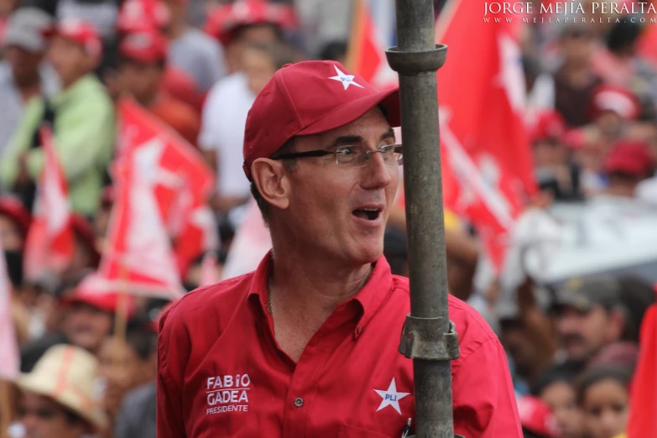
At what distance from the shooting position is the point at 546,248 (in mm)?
15927

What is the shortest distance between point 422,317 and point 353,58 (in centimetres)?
1199

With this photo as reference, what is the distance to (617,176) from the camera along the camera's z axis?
1878 cm

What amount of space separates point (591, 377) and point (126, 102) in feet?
22.7

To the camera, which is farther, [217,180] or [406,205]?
[217,180]

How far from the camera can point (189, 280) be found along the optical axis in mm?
15198

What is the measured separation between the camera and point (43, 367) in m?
13.1

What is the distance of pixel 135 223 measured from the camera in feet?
46.7

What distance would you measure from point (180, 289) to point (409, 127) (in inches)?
370

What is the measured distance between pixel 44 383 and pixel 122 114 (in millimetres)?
4897

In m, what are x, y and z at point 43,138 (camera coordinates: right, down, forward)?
(-2.26, -0.64, 18.29)

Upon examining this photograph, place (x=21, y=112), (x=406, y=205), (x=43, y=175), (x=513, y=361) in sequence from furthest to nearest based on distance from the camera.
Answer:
(x=21, y=112) > (x=43, y=175) > (x=513, y=361) > (x=406, y=205)

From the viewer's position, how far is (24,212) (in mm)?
17672

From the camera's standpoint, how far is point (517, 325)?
1461 cm

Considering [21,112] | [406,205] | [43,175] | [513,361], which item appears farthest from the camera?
[21,112]

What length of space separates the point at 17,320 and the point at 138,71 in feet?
14.5

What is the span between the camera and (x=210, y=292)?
6539mm

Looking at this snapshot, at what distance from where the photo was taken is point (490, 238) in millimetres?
15566

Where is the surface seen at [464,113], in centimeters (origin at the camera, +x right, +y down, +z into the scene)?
(89, -69, 1508)

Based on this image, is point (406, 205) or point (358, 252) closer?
point (406, 205)

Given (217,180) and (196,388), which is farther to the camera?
(217,180)

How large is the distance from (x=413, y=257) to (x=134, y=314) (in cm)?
1018

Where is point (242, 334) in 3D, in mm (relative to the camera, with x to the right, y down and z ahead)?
(-228, 307, 6148)
